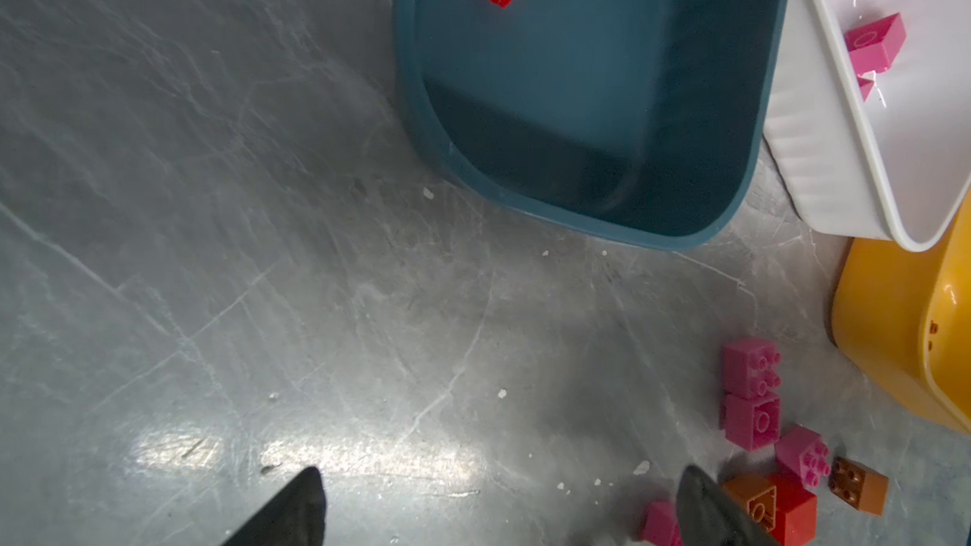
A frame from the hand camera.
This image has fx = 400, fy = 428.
Laterally, the pink brick located at (752, 356) lies away from the gripper tips by 16 cm to the right.
The up/down offset of the small pink lego located at (876, 40) from the tool axis, in the gripper's frame, is 9 cm up.
Measured left/right from the fingertips, the white container located at (848, 177) sits 21 cm to the right.
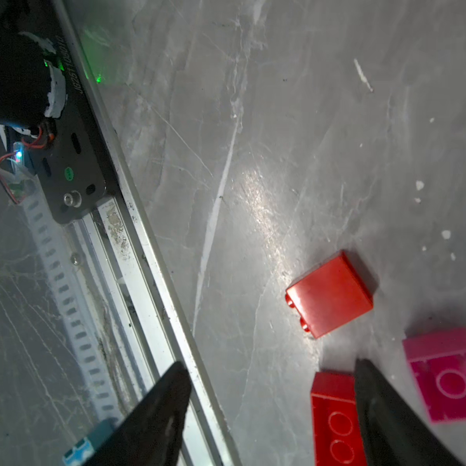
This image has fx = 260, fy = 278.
Laterally, the red lego located at (330, 298) lies away from the gripper tips by 3 cm to the right.
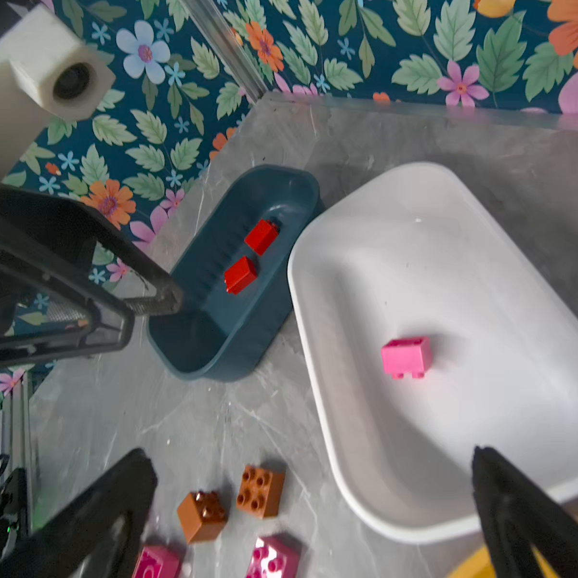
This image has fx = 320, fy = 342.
Laterally, the white container located at (405, 263) lies away from the gripper tips by 10 cm to the right.
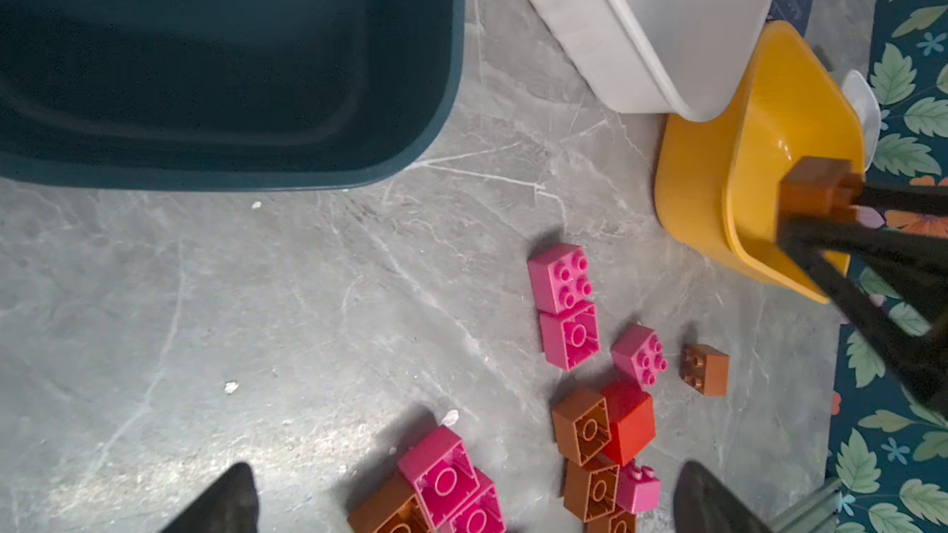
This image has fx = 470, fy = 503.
Laterally, the pink brick located at (570, 337) lies away from the gripper tips by 6 cm to the right.
